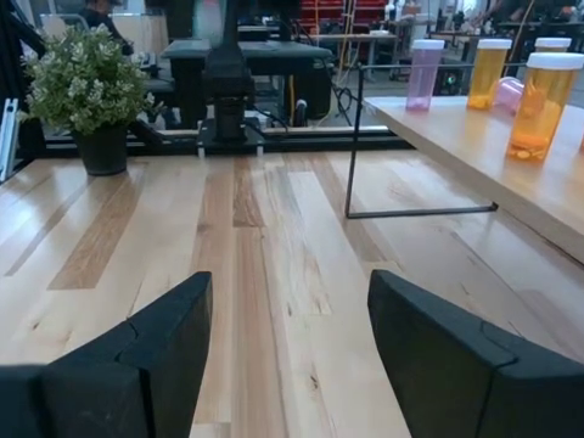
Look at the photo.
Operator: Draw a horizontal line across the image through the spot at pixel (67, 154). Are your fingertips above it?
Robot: No.
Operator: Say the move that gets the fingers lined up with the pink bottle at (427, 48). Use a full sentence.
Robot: Lining the jaws up with the pink bottle at (427, 48) requires a translation of 14.5 centimeters to the right and 7.7 centimeters up.
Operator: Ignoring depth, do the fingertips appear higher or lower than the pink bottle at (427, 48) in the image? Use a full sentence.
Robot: In the image, the fingertips appear lower than the pink bottle at (427, 48).
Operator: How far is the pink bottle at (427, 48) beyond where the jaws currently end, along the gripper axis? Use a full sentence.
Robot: Projected onto the approach axis, the distance from the fingertips to the pink bottle at (427, 48) comes to 29.3 centimeters.
